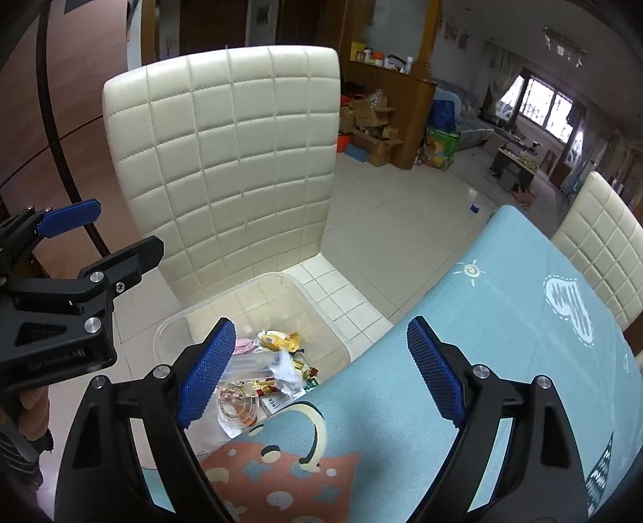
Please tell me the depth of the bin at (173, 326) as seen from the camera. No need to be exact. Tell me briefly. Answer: About 33 cm.
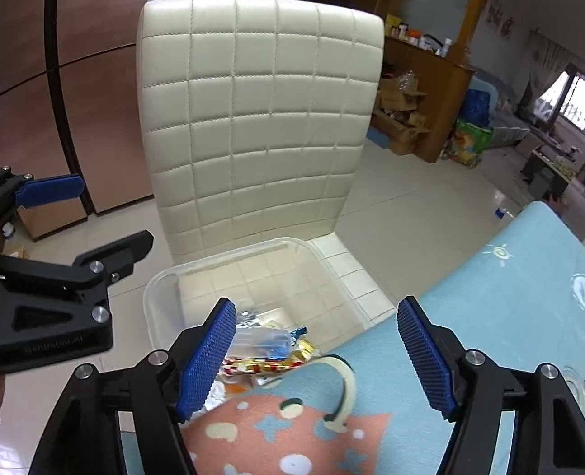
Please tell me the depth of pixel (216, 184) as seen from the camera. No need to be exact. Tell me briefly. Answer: About 43 cm.
